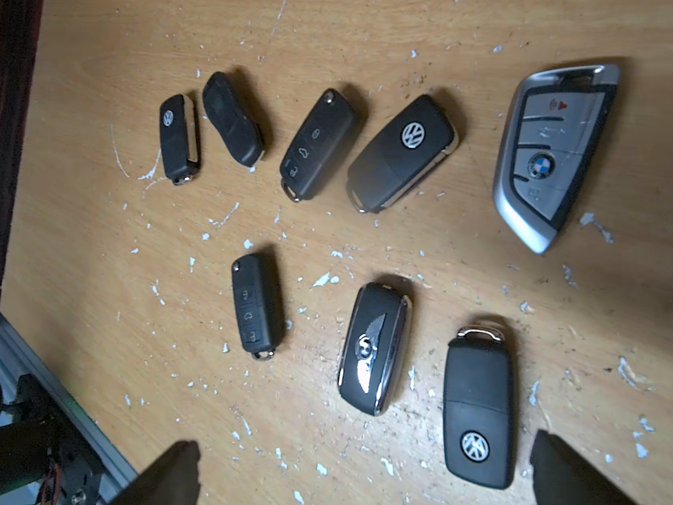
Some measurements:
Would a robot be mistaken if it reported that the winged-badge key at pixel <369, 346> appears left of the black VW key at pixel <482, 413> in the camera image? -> no
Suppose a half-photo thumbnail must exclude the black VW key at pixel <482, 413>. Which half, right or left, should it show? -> left
